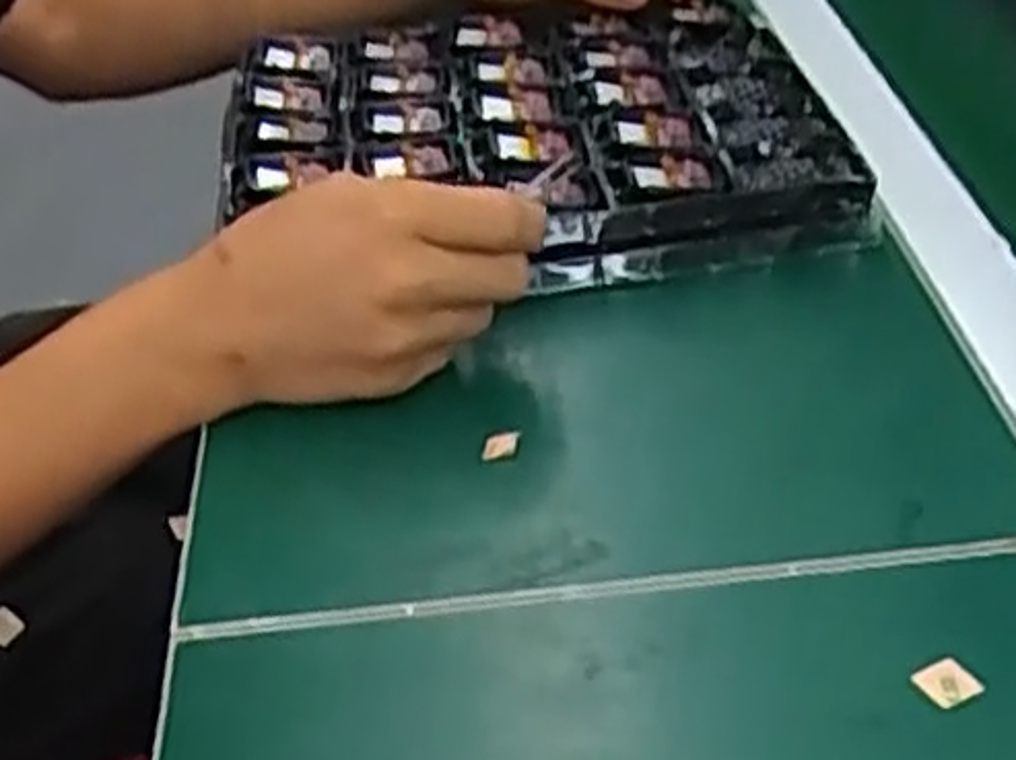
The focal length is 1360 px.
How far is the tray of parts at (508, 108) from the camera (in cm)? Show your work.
Edge pixels: (218, 198), (855, 145)
Real size ≈ 31.6 cm
Apparent size = √((855 - 218)² + (198 - 145)²) = 639 px
Depth = focal length × real size / apparent size = 1360 × 31.6 / 639 = 67.3 cm
